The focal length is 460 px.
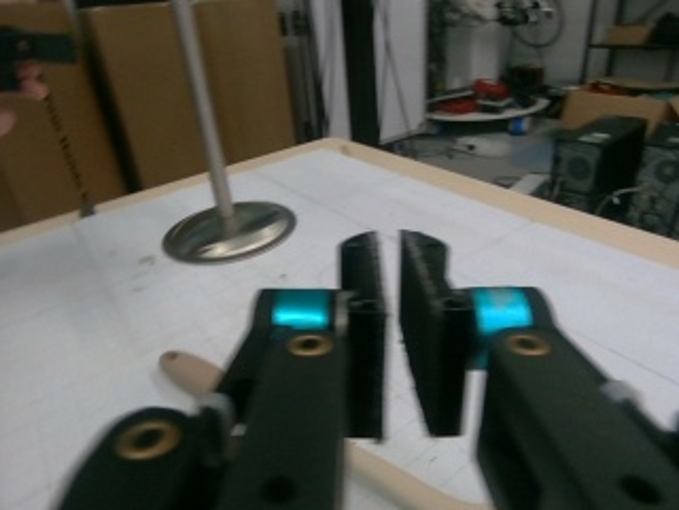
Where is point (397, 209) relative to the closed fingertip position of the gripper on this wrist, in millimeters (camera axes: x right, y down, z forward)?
(57, -58, 414)

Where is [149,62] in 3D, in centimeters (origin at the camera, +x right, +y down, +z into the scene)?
(-69.9, -70.7, 169.0)

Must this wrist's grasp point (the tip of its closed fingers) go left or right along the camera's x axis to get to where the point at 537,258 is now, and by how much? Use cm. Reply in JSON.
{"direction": "right", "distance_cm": 16.7}

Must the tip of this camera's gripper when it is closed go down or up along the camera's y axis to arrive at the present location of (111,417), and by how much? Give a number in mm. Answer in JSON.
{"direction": "down", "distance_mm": 98}

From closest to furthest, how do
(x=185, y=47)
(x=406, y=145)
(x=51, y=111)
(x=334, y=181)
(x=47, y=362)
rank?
1. (x=47, y=362)
2. (x=185, y=47)
3. (x=334, y=181)
4. (x=51, y=111)
5. (x=406, y=145)

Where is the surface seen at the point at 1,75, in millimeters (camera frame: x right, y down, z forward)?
(-276, -146, 374)

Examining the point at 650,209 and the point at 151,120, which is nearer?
the point at 650,209

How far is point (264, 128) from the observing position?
2092mm

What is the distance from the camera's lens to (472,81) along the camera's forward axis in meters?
3.050

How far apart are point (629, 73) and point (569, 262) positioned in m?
3.271

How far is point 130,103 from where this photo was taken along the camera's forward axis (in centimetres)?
169.4

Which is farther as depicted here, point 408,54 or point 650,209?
point 408,54

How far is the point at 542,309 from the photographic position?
0.074m

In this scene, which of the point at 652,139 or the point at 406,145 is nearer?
the point at 652,139

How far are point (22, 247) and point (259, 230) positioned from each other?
29.0 centimetres

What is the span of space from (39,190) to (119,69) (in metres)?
0.563

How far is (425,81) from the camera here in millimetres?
2728

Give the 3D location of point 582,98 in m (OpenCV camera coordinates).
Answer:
(1.301, -0.836, 2.450)

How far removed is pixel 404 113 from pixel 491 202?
2.282 metres

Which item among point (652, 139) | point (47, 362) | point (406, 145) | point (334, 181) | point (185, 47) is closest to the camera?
point (47, 362)

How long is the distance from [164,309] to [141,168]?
158.7cm

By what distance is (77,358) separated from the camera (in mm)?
351

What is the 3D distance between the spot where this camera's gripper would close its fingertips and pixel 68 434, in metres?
0.269

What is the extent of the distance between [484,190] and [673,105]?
211.4cm

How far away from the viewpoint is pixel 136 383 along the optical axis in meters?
0.319

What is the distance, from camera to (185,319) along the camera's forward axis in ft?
1.248

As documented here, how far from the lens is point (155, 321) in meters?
0.383
